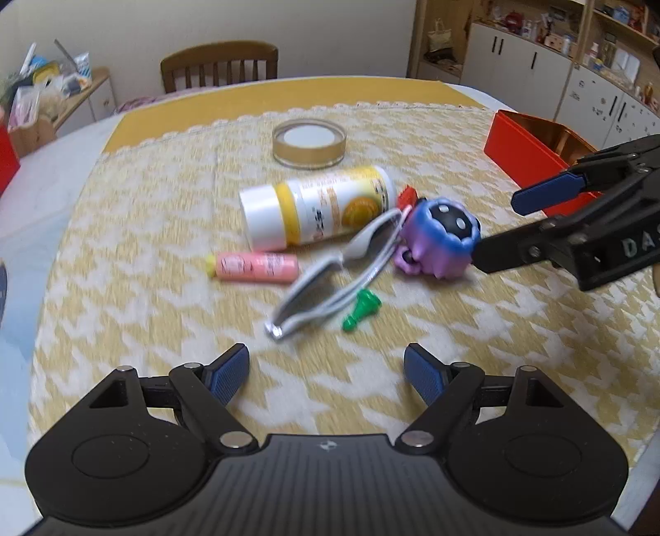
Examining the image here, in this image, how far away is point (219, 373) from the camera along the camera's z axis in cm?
10.5

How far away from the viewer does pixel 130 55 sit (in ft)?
2.377

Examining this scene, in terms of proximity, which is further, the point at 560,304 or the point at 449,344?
the point at 560,304

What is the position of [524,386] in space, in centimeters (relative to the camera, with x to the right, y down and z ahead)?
(5.7, 3.2, 7.1)

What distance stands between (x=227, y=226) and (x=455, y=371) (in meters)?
0.194

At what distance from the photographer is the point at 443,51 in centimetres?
232.8

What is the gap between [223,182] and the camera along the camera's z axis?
26.9 centimetres

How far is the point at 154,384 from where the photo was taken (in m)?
0.086

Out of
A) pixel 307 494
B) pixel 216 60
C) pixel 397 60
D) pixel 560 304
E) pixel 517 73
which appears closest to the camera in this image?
pixel 307 494

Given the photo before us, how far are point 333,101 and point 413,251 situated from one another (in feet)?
1.117

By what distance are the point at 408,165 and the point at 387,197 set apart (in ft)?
0.407

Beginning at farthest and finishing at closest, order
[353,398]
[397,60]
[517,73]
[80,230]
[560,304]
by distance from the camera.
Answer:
[517,73] → [397,60] → [80,230] → [560,304] → [353,398]

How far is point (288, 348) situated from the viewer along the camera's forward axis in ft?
0.555

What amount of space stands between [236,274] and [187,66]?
1089 mm

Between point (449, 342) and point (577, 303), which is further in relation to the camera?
point (577, 303)

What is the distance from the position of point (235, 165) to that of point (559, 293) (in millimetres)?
323

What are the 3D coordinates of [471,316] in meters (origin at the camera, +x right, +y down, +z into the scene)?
(0.095, 0.028, 0.188)

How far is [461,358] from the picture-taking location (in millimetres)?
168

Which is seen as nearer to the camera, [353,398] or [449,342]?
[353,398]

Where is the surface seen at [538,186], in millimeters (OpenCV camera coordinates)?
(134, -56, 157)

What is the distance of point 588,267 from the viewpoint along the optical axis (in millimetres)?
81

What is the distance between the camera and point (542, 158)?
25.7 centimetres
